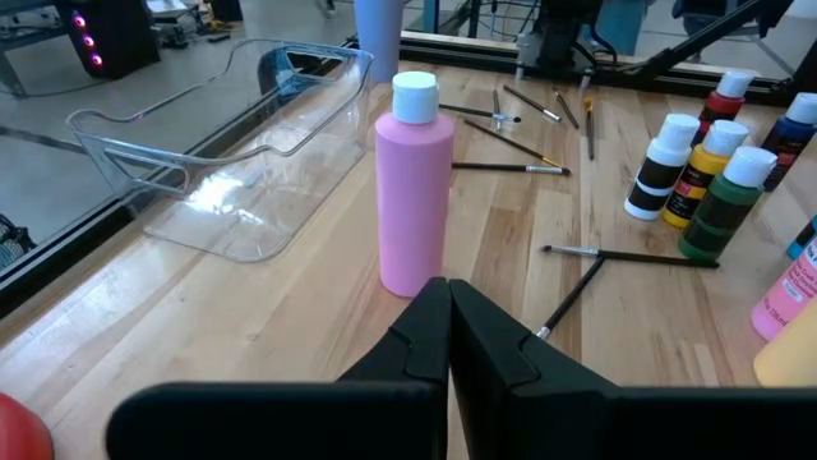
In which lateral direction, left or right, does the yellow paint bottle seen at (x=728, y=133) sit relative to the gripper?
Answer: The yellow paint bottle seen at (x=728, y=133) is positioned to the gripper's right.
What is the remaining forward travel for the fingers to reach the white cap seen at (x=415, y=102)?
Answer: The gripper's remaining advance to be level with the white cap seen at (x=415, y=102) is 14.9 centimeters.
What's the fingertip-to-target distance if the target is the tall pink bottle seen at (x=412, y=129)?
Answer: The tall pink bottle seen at (x=412, y=129) sits 15.7 centimeters from the gripper's fingertips.
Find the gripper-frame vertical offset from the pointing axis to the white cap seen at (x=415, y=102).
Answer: The TCP, moving up or down in the gripper's frame to center on the white cap seen at (x=415, y=102), needs to go 4.5 centimeters up.
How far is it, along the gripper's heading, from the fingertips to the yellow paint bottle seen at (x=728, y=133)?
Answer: The approach-axis offset between the TCP and the yellow paint bottle seen at (x=728, y=133) is 25.1 centimeters.
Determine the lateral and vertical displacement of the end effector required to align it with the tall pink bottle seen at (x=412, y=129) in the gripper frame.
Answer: The in-plane displacement from the gripper axis to the tall pink bottle seen at (x=412, y=129) amounts to 1.0 centimeters to the left and 3.0 centimeters up.
